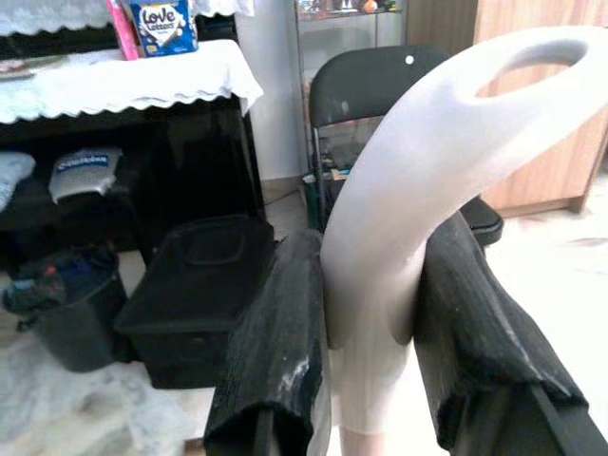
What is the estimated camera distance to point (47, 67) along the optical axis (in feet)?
3.498

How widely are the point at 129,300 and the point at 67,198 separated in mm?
334

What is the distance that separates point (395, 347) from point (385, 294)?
1.9 centimetres

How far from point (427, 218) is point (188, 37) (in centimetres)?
118.0

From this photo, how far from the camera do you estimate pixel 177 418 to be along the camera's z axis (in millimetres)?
997

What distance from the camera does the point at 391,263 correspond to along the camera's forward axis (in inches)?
2.63

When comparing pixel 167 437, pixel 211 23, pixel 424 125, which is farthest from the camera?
pixel 211 23

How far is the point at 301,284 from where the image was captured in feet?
0.217

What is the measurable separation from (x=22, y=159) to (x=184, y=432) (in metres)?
0.936

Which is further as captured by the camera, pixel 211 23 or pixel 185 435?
pixel 211 23

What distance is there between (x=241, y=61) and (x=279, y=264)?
1.093 metres

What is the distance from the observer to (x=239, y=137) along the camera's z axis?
48.95 inches

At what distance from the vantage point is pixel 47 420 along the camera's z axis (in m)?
1.019

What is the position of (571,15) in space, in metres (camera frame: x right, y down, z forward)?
(0.813, -0.626, 1.175)

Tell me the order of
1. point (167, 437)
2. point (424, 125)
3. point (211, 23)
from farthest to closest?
point (211, 23)
point (167, 437)
point (424, 125)

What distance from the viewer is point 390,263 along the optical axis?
2.63 inches

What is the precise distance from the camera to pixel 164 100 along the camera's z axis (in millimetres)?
1064

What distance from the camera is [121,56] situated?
110.7 centimetres

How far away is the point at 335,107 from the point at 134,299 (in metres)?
0.743

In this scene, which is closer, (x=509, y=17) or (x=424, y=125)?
(x=424, y=125)

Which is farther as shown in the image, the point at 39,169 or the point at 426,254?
the point at 39,169

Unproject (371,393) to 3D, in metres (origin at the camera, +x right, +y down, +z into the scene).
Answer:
(0.017, 0.042, 0.094)

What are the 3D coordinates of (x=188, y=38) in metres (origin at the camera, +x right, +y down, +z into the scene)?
(-0.322, -0.510, 1.071)
